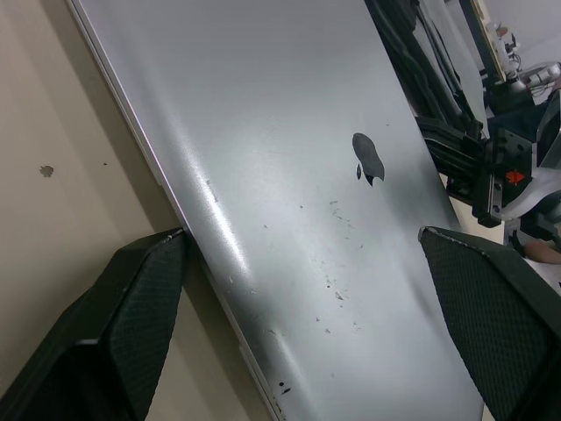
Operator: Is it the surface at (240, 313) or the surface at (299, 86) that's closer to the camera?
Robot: The surface at (240, 313).
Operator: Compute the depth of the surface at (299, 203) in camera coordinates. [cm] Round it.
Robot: 12 centimeters.
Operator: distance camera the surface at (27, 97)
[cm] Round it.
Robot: 8 centimeters.
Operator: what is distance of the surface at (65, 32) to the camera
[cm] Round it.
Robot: 9 centimeters.
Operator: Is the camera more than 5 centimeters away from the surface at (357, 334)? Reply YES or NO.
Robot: YES.
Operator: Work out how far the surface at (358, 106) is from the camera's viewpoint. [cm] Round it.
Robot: 17 centimeters.
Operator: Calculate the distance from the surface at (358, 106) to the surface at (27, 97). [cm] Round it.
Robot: 14 centimeters.
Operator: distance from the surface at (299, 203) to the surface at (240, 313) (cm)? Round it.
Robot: 4 centimeters.
